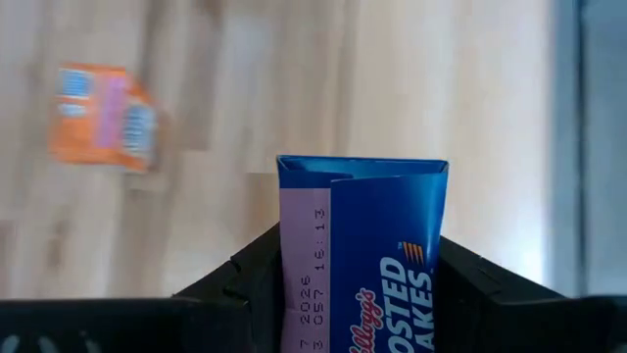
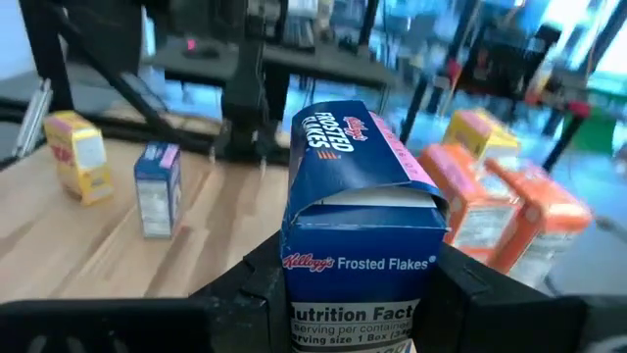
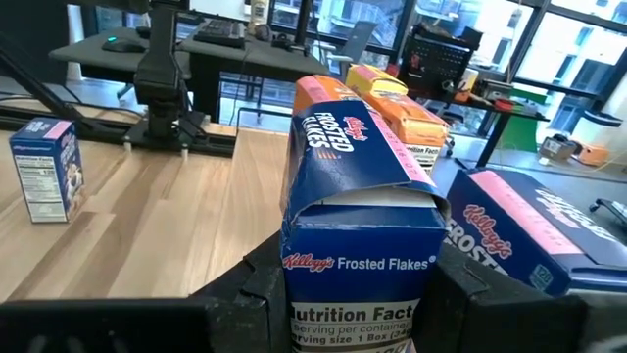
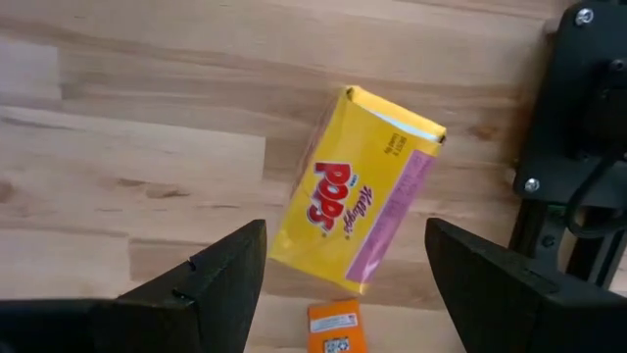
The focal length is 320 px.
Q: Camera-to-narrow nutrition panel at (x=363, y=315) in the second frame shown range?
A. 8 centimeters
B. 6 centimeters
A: A
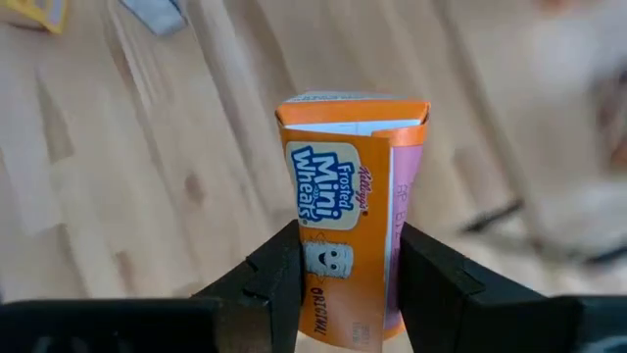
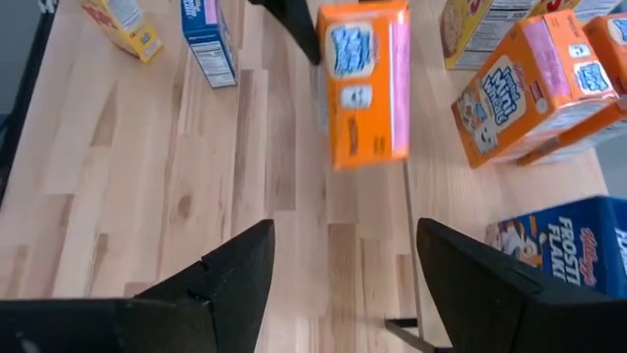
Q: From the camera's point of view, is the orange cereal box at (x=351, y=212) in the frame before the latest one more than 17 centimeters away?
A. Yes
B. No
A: B
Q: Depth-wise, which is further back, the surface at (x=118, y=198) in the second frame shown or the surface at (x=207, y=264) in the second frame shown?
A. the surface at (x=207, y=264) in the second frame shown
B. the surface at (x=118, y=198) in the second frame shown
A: B
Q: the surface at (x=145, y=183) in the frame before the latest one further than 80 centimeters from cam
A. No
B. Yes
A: A
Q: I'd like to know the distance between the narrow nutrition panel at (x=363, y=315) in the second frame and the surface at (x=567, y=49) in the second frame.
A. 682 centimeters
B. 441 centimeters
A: B
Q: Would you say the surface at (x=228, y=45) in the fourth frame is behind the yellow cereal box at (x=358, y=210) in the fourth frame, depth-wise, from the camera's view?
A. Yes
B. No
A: A
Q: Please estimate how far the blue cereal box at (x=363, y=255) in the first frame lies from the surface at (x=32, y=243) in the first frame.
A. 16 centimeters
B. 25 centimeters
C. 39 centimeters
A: C
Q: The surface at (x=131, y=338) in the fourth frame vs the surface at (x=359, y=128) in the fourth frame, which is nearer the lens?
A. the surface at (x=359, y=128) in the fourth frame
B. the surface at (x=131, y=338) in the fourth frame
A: B
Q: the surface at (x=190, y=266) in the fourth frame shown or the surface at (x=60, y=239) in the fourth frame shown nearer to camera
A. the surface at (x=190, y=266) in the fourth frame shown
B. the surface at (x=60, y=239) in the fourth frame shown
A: A
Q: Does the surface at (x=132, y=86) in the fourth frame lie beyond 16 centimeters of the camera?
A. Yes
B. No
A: A
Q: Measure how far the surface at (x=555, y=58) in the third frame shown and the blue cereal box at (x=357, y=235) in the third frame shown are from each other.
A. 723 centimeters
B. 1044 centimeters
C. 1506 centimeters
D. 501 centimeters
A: D
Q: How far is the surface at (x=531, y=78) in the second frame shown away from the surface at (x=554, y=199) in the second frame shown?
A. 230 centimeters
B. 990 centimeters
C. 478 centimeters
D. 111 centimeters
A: A
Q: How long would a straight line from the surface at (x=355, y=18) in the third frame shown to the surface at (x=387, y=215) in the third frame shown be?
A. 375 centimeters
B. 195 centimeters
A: A
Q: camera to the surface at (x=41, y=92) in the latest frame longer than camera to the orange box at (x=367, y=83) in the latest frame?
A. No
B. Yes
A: B
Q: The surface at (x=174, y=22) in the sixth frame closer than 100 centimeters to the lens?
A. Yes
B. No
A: A
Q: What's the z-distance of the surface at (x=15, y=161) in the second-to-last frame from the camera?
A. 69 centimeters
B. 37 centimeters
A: B
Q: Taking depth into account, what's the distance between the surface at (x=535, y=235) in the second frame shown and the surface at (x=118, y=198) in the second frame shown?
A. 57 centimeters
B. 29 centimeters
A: A
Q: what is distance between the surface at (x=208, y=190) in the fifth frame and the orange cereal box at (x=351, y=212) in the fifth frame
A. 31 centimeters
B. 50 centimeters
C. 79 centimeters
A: A
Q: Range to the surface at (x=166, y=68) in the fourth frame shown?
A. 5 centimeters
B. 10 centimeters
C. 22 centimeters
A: C
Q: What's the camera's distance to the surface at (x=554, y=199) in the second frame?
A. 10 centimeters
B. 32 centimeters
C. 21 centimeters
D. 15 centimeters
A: C
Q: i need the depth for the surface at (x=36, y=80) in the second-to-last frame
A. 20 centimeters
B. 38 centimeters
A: B
